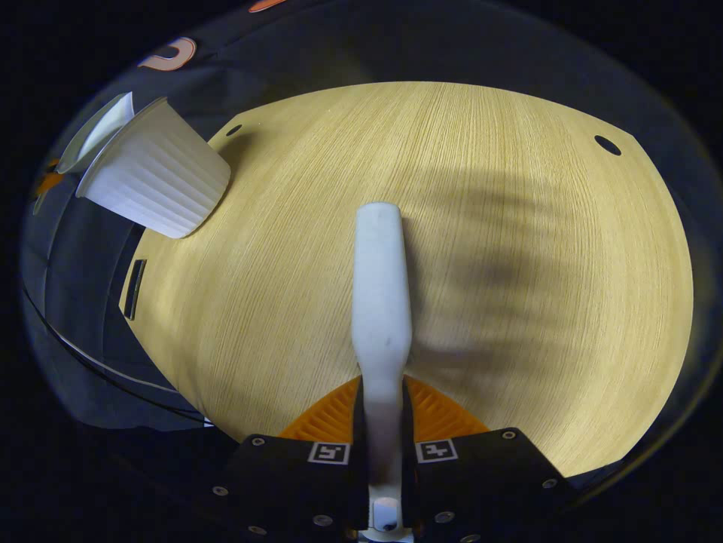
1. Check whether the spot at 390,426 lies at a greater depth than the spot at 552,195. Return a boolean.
False
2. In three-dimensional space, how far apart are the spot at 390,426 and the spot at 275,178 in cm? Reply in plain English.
The segment joining the spot at 390,426 and the spot at 275,178 has a length of 29.0 cm.
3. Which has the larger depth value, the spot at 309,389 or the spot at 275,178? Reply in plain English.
Between the spot at 309,389 and the spot at 275,178, the one lying at greater depth is the spot at 275,178.
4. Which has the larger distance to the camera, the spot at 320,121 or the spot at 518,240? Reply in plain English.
In this photo, of the spot at 320,121 and the spot at 518,240, the more distant one is the spot at 320,121.
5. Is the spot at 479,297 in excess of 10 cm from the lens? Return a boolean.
True
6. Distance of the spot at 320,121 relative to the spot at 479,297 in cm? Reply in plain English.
The segment joining the spot at 479,297 and the spot at 320,121 has a length of 32.1 cm.
